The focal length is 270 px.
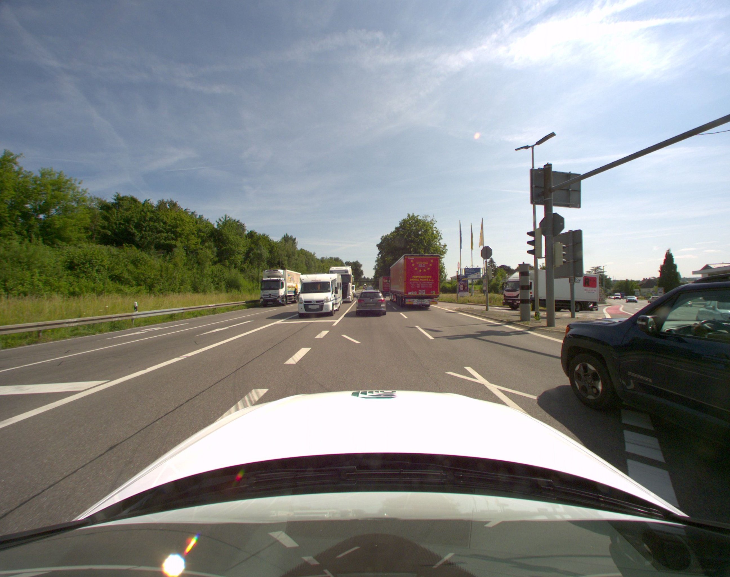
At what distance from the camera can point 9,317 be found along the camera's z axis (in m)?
12.3

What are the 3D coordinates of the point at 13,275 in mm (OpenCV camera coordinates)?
(-28708, -874, 21982)

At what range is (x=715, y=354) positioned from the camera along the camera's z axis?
2212 millimetres

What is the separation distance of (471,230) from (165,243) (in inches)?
1819

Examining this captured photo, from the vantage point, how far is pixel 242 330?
1169 cm

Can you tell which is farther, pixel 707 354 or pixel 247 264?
pixel 247 264

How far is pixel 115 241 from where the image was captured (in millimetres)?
36225

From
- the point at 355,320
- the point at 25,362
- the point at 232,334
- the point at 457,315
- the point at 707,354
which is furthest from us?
the point at 457,315

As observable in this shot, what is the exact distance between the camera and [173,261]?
35.2 m

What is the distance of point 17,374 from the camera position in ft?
19.1

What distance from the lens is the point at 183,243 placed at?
143ft

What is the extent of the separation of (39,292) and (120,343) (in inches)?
929

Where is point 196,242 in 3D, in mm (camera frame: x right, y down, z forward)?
(-29410, -7362, 46173)

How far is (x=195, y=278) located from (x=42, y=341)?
3381cm

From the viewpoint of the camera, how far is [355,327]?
440 inches

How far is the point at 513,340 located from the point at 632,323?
16.4 ft

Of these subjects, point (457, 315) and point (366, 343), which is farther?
point (457, 315)

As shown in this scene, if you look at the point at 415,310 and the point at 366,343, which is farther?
the point at 415,310

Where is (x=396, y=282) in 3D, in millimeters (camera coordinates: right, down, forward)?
(2498, -381, 25419)

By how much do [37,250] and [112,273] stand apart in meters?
6.48

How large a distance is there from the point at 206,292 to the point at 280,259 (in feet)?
107

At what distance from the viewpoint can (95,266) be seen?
1097 inches

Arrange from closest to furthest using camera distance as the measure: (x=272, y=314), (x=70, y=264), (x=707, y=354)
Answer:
(x=707, y=354), (x=272, y=314), (x=70, y=264)
